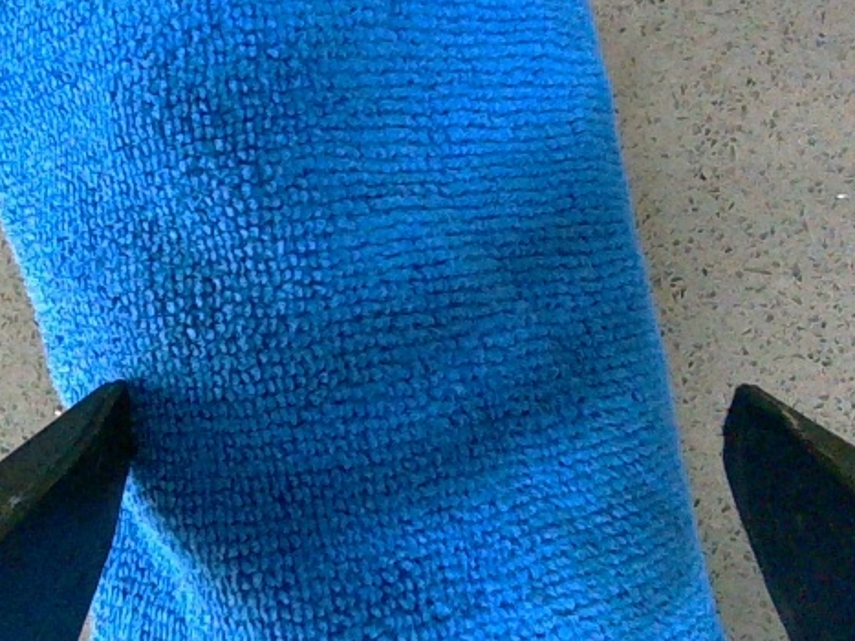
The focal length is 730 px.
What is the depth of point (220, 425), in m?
0.09
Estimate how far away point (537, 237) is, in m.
0.10
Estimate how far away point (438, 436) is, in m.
0.09
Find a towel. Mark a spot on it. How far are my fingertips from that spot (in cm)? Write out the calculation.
Where the fingertips would meet: pixel (416, 413), depth ~ 10.2 cm
Towel: pixel (319, 176), depth ~ 9.1 cm
Ahead = object depth - fingertip depth = 9.1 - 10.2 = -1.1 cm
Right of the fingertips ~ -1.3 cm
Down from the fingertips ~ -3.2 cm
Distance = sqrt(ahead**2 + right**2 + down**2) = sqrt((-1.1)**2 + (-1.3)**2 + (-3.2)**2) = 3.6 cm
